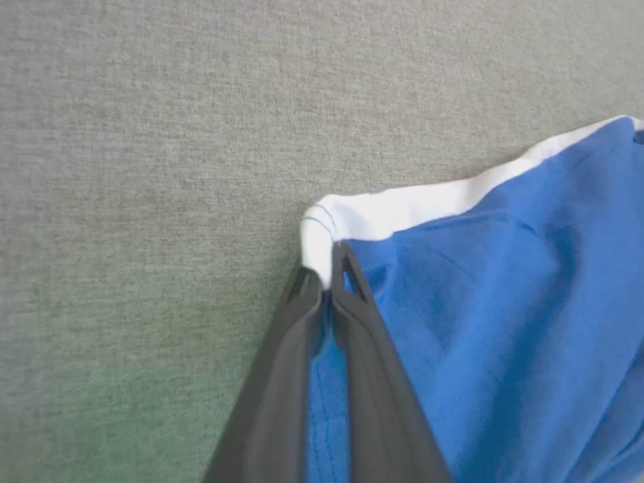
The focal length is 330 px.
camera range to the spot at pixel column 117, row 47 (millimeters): 101
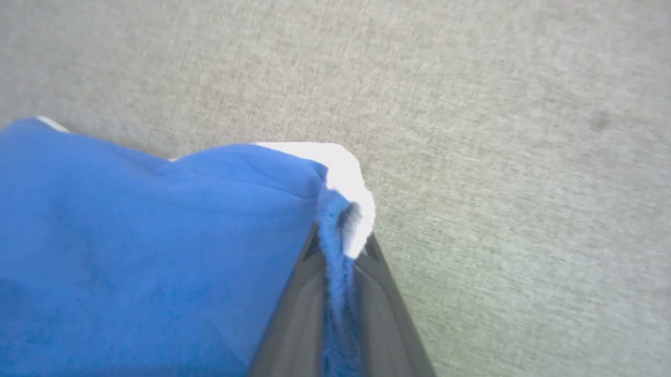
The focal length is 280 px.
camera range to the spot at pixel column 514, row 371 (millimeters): 100
